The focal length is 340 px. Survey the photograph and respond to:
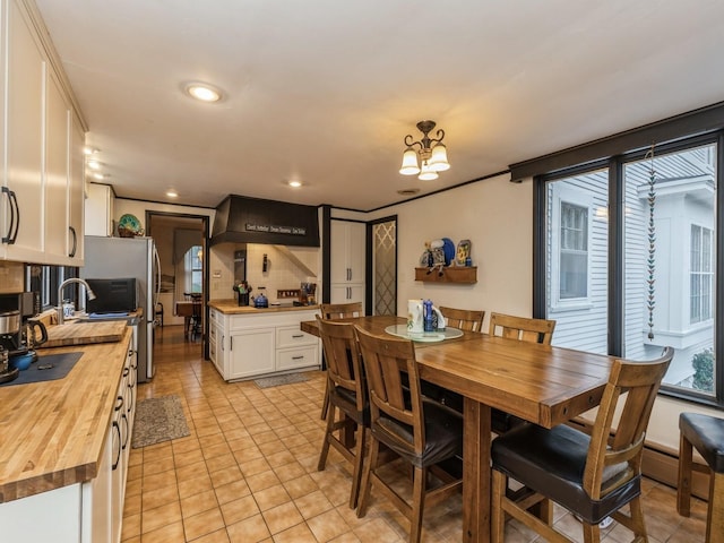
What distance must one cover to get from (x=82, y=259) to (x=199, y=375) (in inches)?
106

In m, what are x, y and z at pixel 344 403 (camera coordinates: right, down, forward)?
(-0.11, 0.84, 2.16)

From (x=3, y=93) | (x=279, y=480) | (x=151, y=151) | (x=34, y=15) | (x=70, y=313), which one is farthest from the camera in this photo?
(x=70, y=313)

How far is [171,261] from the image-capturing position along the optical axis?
823cm

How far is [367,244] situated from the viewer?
5.32 metres

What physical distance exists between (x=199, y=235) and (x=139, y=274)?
4860 millimetres

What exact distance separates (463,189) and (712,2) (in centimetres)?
246

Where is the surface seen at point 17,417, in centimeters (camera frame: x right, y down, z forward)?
(-106, 45, 104)

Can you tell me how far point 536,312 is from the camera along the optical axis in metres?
3.01

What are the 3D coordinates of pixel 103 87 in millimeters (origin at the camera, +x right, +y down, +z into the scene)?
(-1411, -1003, 1845)

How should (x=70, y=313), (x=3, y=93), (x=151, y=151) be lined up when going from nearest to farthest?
(x=3, y=93)
(x=151, y=151)
(x=70, y=313)

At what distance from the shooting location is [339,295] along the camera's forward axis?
5059 mm

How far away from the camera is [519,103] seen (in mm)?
2016

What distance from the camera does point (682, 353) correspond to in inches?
93.2

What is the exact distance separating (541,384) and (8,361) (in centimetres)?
223

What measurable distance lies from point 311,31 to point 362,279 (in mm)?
4040

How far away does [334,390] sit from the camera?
90.5 inches

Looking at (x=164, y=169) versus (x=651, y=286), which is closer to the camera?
(x=651, y=286)

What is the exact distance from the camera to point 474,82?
1.78 metres

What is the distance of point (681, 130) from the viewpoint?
2145mm

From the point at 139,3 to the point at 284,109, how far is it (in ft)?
2.91

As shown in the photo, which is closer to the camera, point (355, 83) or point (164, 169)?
point (355, 83)

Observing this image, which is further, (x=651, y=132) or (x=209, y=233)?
(x=209, y=233)
